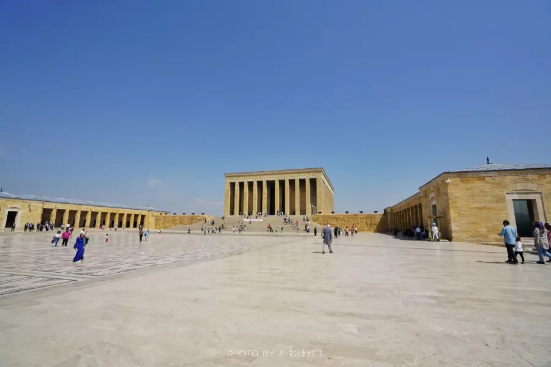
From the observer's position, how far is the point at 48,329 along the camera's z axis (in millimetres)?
3270

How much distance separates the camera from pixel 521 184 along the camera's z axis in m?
18.4

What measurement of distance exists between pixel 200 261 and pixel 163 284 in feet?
12.1

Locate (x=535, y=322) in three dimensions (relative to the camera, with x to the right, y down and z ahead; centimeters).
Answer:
(344, 185, 351)

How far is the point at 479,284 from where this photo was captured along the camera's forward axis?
5.72m

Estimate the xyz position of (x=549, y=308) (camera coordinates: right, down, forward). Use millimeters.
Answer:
(4260, 1947, 4117)

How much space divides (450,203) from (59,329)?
2199cm

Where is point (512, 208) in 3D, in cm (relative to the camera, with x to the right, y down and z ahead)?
(1649, 172, 1841)

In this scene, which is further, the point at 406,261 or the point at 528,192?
the point at 528,192

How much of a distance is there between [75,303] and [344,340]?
14.3 feet

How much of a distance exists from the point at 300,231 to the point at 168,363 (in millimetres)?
33774

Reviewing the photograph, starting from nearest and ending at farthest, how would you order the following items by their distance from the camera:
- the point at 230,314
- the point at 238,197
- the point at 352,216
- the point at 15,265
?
the point at 230,314 < the point at 15,265 < the point at 352,216 < the point at 238,197

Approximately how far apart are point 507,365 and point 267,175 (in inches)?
1994

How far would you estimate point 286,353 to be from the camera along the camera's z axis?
8.79 ft

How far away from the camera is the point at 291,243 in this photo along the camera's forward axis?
757 inches

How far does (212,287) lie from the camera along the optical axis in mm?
5520

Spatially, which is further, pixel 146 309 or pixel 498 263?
pixel 498 263

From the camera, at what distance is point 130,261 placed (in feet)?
31.3

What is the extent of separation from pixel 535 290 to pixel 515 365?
412 cm

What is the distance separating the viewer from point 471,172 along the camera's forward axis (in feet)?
62.5

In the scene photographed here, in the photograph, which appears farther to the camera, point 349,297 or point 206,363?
point 349,297

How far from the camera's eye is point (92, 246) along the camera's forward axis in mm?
16656

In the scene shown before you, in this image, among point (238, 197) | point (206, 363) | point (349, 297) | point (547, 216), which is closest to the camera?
point (206, 363)
